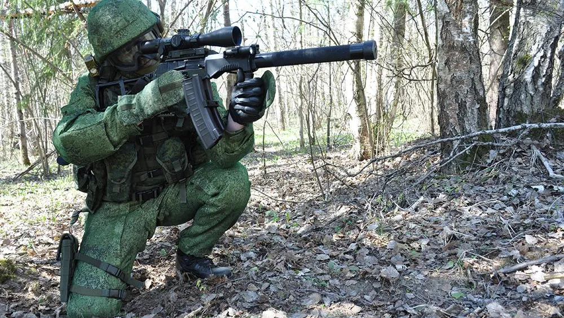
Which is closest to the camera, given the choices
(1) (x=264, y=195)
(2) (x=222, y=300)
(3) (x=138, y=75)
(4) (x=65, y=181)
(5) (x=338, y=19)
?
(2) (x=222, y=300)

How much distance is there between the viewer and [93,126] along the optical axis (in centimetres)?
234

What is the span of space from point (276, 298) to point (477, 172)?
2313mm

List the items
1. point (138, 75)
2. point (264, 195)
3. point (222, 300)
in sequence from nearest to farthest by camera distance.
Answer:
point (222, 300)
point (138, 75)
point (264, 195)

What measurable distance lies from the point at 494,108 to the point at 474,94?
11.2ft

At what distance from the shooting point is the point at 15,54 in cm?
1059

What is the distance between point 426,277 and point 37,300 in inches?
96.0

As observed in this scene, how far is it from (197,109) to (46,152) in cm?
890

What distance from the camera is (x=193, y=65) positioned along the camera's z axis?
7.89 ft

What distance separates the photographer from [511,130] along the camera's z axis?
3160mm

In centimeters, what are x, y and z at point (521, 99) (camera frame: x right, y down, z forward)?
(221, -54, 371)

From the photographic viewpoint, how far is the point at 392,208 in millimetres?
3451

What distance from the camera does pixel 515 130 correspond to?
3.33 meters

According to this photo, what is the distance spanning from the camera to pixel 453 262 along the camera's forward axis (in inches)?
94.8

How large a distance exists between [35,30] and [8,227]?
3.74 metres

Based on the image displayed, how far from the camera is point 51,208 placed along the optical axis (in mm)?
4902

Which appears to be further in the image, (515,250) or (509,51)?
(509,51)

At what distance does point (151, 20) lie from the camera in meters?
2.72

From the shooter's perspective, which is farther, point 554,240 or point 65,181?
point 65,181

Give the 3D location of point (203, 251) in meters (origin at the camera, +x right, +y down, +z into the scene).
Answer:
(-0.52, 0.62, 2.72)

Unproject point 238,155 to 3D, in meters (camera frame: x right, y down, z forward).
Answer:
(-0.28, -0.03, 2.67)

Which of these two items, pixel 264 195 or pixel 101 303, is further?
pixel 264 195

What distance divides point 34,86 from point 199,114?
266 inches
